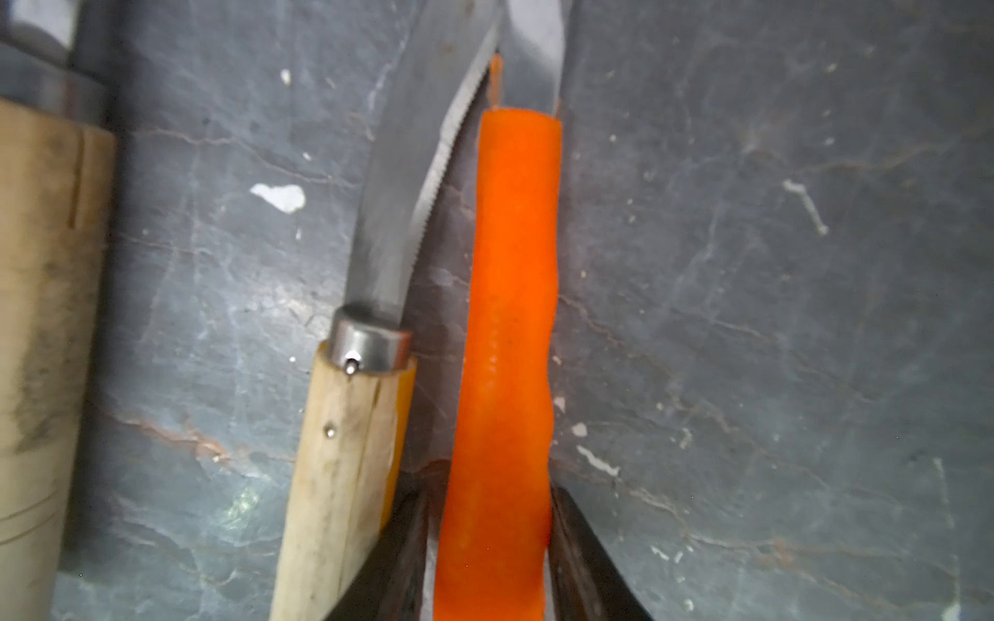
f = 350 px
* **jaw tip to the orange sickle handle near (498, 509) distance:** 0.8 in
